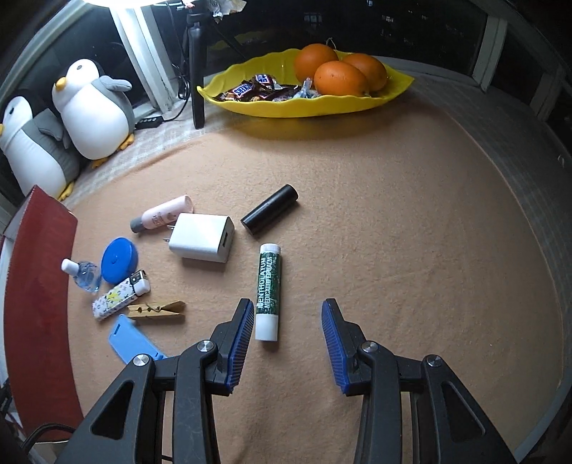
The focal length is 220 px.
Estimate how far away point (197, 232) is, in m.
0.163
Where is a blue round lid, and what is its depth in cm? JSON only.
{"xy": [119, 260], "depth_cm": 17.1}
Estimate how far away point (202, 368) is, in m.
0.066
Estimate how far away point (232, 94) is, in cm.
23.3
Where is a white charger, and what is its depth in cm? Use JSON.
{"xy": [202, 237], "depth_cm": 16.1}
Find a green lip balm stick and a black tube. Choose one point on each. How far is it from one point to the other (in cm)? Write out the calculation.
Green lip balm stick: at (268, 289), depth ≈ 14.9 cm
Black tube: at (270, 209), depth ≈ 17.7 cm
Offset across the image ≈ 6.0 cm
Depth offset = 17.7 − 14.9 = 2.8 cm
Straight-line distance = √(offset across the image² + depth offset²) = √(6.0² + 2.8²) = 6.6 cm
